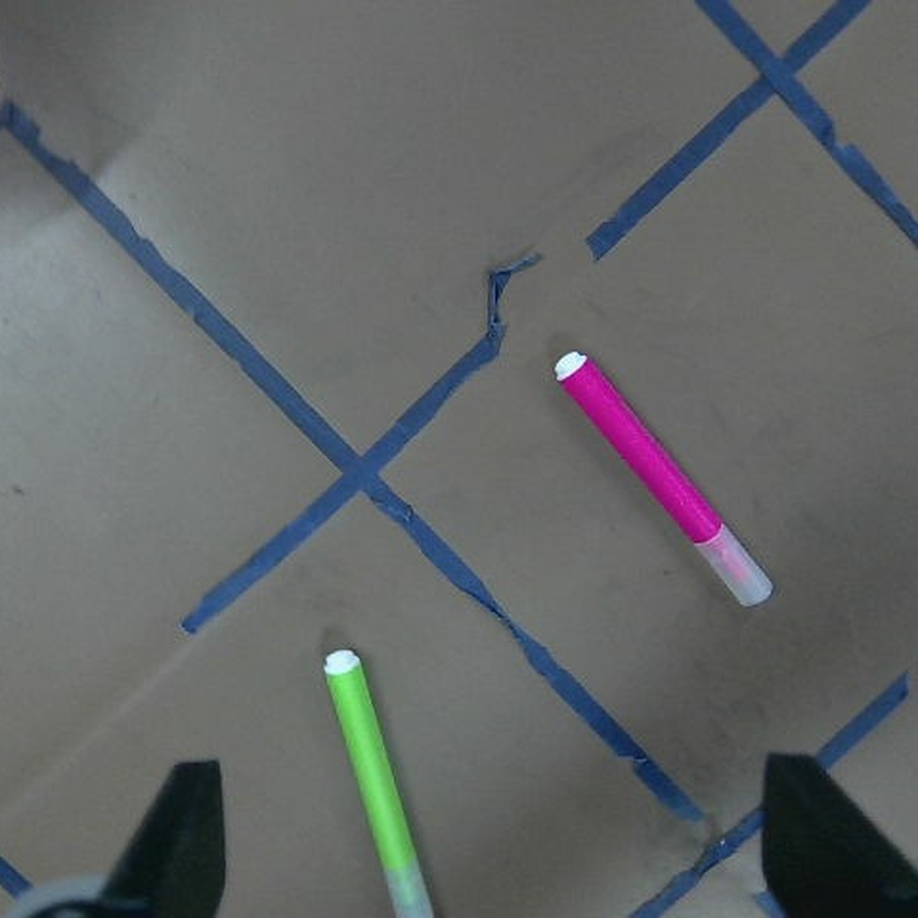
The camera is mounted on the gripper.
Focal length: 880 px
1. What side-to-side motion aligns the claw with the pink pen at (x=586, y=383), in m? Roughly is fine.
0.05 m right.
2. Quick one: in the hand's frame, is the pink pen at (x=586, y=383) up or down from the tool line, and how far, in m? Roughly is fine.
0.07 m up.
